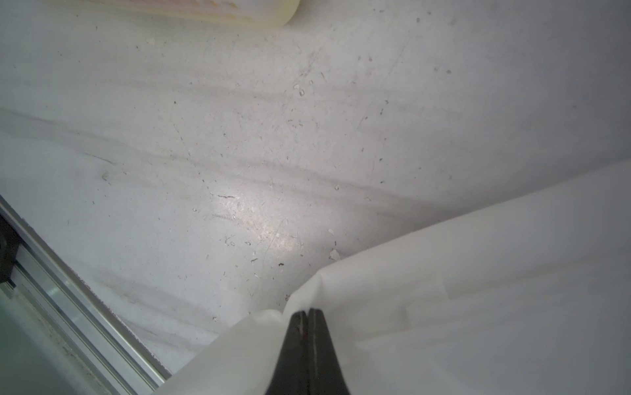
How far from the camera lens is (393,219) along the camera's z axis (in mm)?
135

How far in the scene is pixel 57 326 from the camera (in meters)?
0.237

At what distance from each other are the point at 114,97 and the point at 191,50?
0.083 metres

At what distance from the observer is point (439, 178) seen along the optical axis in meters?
0.127

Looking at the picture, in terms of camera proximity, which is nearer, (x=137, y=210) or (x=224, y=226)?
(x=224, y=226)

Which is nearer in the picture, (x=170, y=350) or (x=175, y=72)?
(x=175, y=72)

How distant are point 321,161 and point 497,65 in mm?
104

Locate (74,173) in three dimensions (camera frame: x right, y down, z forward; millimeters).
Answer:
(-217, -21, 205)

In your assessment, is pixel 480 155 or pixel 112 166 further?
pixel 112 166

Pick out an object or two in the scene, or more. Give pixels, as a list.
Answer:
- translucent white folded raincoat (478, 291)

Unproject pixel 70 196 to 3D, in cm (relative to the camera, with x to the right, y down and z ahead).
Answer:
(-22.7, -0.1, 21.0)

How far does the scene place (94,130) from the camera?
0.629 ft

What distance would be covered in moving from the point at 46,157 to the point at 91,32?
12.1cm

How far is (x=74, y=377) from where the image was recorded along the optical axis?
0.781 ft

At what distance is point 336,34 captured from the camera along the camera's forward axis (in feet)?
0.435

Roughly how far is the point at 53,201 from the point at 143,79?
15.8 centimetres

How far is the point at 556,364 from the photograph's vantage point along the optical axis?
0.123 metres

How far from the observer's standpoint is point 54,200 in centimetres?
21.6
